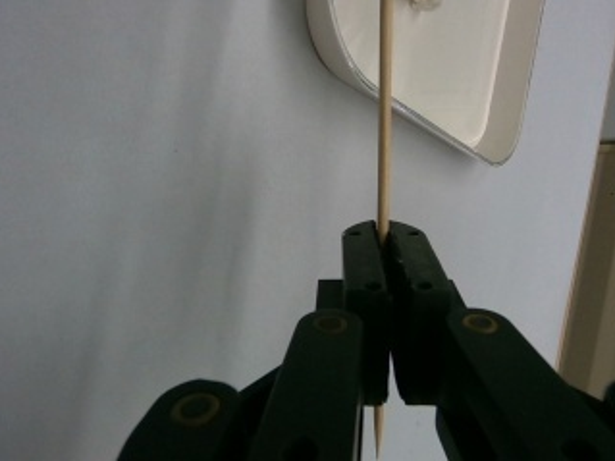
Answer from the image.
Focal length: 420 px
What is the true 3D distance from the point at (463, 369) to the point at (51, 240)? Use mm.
Approximately 91 millimetres
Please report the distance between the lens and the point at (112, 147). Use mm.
Approximately 105 millimetres
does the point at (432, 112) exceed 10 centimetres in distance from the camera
Yes
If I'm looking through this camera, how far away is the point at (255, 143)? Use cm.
Approximately 13.2 centimetres
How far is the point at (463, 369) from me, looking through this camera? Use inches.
Approximately 2.4 inches
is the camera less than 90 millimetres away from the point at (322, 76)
No
